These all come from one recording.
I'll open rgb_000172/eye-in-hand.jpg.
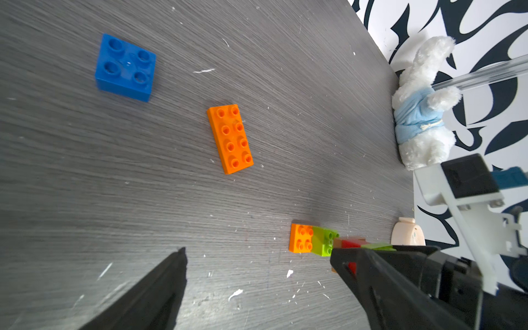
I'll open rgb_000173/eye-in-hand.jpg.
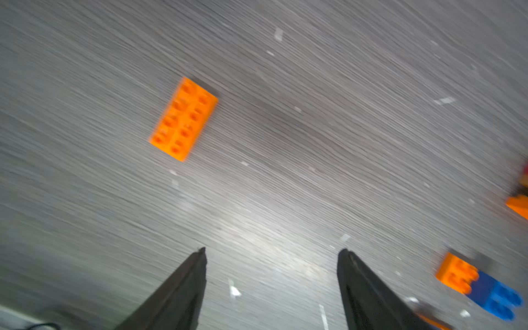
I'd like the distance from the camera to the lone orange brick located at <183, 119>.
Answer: 6.4 inches
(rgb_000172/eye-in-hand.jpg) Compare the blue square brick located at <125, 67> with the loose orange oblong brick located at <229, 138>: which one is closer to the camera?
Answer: the blue square brick
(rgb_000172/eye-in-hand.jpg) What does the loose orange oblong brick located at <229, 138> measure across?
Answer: 1.4 inches
